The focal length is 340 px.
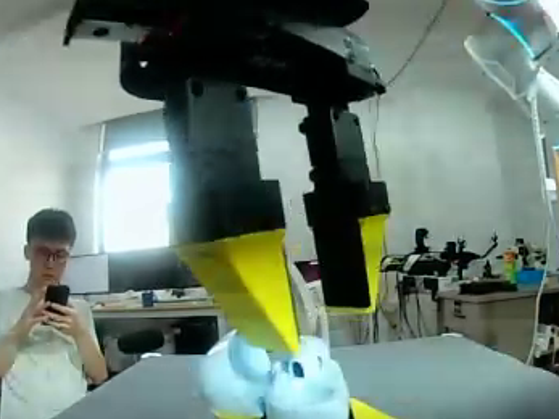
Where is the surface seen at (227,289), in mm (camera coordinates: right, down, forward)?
(-14, 21, 89)

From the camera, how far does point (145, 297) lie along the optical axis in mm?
2164

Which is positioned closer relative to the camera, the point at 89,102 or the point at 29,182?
the point at 29,182

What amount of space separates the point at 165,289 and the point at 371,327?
1550 millimetres

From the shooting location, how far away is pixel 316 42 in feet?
0.335

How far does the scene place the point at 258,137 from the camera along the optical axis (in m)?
2.971

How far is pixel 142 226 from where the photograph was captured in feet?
9.630

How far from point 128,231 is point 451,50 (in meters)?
3.343

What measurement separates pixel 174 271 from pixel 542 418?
246.4 cm

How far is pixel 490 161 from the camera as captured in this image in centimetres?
276.0

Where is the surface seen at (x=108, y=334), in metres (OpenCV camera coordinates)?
(-1.442, 0.961, 2.420)

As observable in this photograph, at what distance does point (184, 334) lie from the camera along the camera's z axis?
2028 mm

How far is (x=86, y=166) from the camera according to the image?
297.1cm

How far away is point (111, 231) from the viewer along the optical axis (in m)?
2.938

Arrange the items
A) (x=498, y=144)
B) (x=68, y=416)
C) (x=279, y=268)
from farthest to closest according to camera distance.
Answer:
(x=498, y=144) → (x=68, y=416) → (x=279, y=268)

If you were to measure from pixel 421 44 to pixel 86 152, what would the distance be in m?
3.234

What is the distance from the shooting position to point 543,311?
4.277 ft

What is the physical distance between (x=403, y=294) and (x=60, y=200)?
3.043 meters

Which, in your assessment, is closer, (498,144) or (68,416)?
(68,416)

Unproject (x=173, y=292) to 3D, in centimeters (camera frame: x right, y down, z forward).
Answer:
(-79.9, 59.1, 238.4)

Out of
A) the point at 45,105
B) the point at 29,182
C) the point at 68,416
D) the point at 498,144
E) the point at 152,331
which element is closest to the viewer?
the point at 68,416

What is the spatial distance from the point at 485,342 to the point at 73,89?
3447 millimetres
